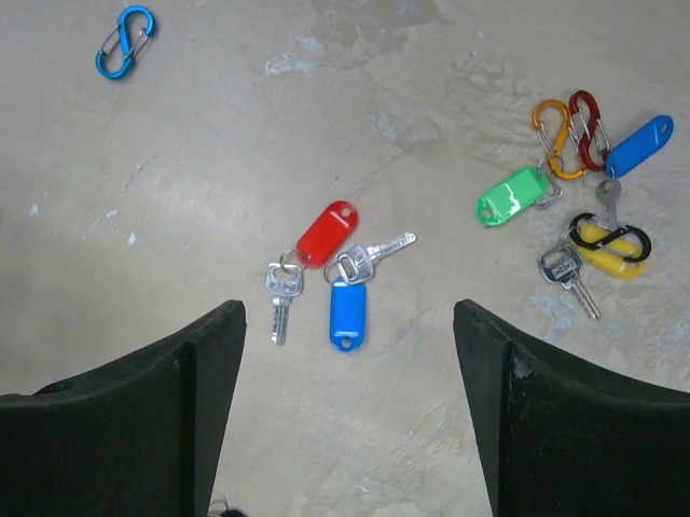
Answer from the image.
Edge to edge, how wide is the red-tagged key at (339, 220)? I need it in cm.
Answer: 2.3 centimetres.
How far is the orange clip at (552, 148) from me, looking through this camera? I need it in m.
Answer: 0.262 metres.
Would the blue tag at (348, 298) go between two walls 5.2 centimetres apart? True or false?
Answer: True.
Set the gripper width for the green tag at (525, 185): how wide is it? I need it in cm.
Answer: 2.1 centimetres.
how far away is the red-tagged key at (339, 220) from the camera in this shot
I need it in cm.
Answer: 27.0 centimetres.
